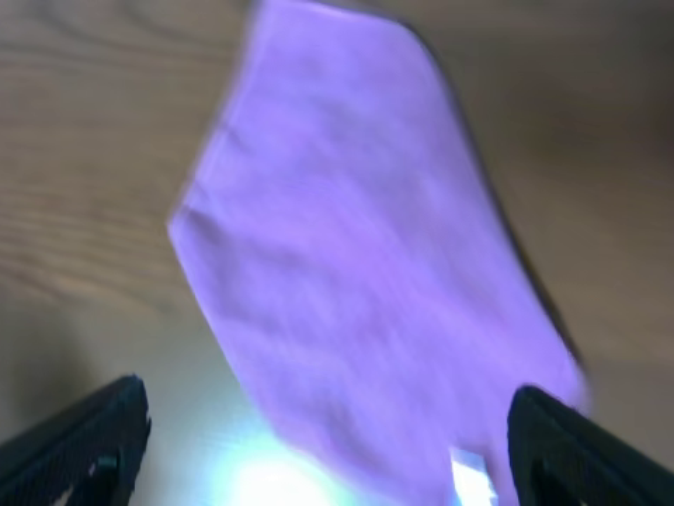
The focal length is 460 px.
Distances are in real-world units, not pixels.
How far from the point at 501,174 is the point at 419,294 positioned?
0.096 m

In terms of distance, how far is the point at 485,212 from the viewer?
29.7 centimetres

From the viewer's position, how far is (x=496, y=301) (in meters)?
0.291

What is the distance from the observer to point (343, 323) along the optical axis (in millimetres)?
308

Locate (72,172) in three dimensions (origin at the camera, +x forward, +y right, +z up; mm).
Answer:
(363, -216, 66)

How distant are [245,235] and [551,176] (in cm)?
21.0

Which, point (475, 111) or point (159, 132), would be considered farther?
point (159, 132)

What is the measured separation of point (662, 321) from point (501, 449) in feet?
0.403

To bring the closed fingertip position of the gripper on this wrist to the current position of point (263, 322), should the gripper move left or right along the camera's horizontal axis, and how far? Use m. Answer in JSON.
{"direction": "left", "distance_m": 0.049}

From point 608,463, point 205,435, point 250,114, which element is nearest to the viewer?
point 608,463

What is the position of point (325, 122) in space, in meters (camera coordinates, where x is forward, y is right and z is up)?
(0.323, -0.009, 0.092)

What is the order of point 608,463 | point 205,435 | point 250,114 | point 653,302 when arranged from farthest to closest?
point 250,114 → point 205,435 → point 653,302 → point 608,463

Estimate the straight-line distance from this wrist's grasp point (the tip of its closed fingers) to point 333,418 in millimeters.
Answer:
221

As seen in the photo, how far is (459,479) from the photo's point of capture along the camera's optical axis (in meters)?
0.284

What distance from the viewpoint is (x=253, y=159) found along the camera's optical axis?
33.4 cm

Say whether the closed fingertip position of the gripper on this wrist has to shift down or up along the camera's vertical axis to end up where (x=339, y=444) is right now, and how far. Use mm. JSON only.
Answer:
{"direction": "down", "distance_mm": 92}

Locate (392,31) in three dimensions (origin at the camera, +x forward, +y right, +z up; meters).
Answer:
(0.326, 0.040, 0.159)

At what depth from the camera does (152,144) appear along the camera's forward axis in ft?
1.156

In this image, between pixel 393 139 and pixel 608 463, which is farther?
pixel 393 139

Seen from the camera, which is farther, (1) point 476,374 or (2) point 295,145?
(2) point 295,145

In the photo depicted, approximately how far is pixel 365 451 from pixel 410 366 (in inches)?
2.49

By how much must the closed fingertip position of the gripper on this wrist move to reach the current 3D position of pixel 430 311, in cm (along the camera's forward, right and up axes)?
(20.2, 6.3, -0.3)

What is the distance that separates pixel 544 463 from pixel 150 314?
0.311 m

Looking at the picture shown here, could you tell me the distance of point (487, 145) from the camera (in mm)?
306

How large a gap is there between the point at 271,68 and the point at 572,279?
25.6cm

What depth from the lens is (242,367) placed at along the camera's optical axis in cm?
31.9

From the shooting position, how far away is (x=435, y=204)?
0.990ft
